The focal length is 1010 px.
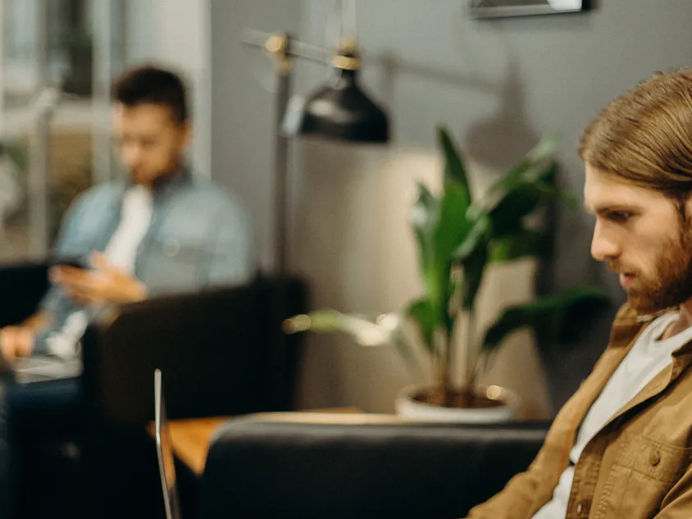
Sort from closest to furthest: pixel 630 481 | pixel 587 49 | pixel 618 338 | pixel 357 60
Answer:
pixel 630 481
pixel 618 338
pixel 587 49
pixel 357 60

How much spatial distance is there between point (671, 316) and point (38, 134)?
3268 millimetres

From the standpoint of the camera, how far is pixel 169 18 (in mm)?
3750

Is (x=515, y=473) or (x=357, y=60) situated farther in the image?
(x=357, y=60)

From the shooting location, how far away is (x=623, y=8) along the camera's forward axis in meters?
1.87

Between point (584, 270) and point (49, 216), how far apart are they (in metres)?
2.82

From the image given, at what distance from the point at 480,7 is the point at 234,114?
1.35 meters

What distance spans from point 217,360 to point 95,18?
6.29 feet

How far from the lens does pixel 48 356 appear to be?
9.29 ft

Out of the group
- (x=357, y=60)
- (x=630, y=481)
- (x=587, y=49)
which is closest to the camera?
(x=630, y=481)

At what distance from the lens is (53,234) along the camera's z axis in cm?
427

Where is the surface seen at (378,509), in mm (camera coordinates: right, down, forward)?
(53, 411, 1652)

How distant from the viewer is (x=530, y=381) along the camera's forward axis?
2.21 metres

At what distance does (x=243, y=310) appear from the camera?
9.42 feet

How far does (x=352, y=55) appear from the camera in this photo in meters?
2.40

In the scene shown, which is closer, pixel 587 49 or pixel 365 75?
pixel 587 49

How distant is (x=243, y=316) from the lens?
2874 mm

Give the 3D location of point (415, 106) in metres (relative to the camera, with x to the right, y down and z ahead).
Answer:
(0.18, -0.39, 2.56)

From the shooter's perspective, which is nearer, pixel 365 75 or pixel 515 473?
pixel 515 473

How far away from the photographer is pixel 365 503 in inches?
65.2

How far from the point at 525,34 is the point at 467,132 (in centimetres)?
30

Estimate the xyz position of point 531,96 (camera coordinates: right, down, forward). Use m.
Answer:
(0.39, -0.35, 2.13)

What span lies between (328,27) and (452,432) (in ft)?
5.30
